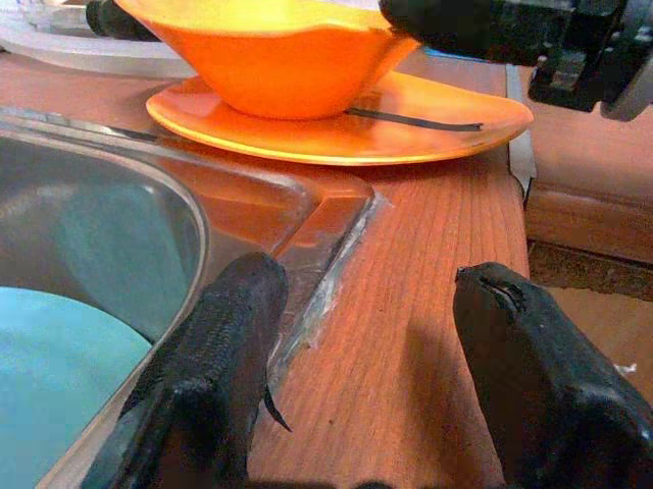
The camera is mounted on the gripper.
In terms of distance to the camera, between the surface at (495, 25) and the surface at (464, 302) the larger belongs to the surface at (495, 25).
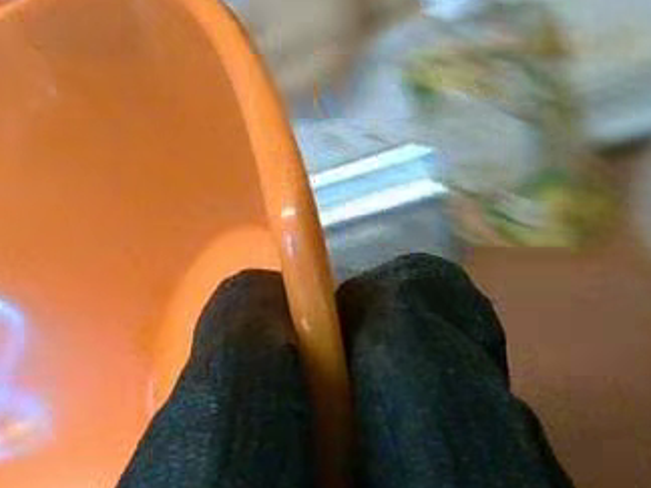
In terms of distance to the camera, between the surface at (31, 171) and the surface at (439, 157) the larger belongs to the surface at (439, 157).
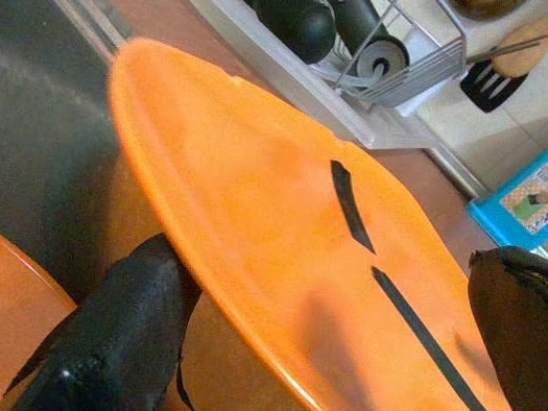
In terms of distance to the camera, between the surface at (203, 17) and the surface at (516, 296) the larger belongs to the surface at (203, 17).
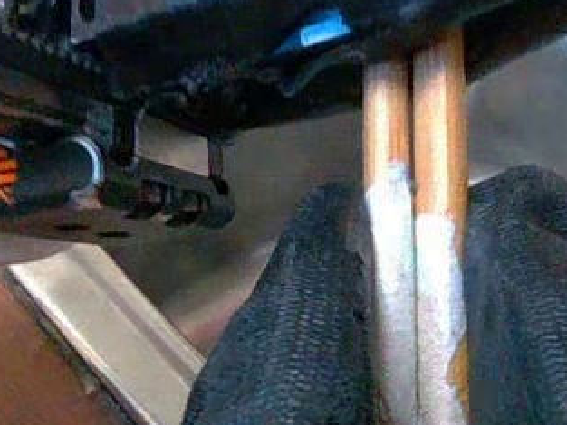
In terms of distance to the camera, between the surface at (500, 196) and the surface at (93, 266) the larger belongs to the surface at (93, 266).
